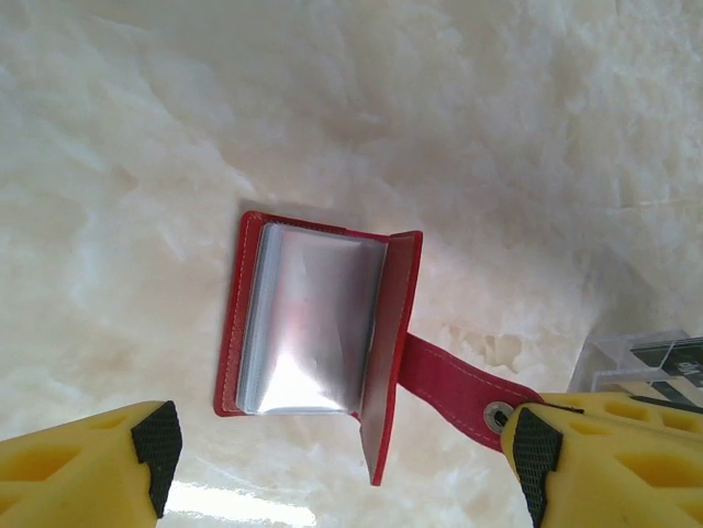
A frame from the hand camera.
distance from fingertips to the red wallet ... 6 centimeters
